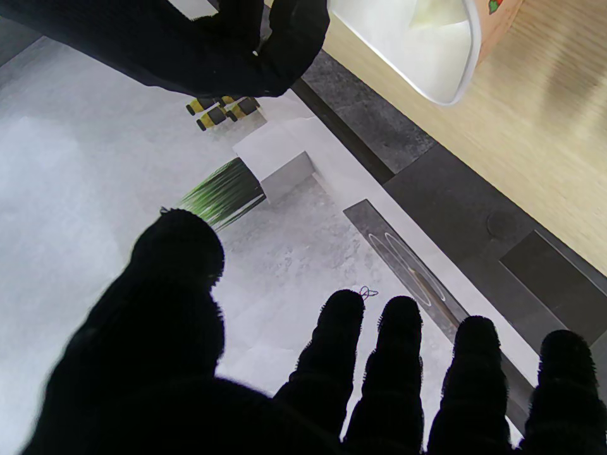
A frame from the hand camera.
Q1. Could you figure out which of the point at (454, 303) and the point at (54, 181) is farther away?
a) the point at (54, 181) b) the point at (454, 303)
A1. a

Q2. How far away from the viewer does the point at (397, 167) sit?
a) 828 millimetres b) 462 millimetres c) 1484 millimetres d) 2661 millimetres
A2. b

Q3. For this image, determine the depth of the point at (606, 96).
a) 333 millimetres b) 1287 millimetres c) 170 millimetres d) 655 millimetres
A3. c

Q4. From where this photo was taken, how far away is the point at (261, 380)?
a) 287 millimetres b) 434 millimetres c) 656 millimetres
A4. b

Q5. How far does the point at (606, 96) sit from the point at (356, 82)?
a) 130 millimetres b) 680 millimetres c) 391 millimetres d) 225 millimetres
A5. c

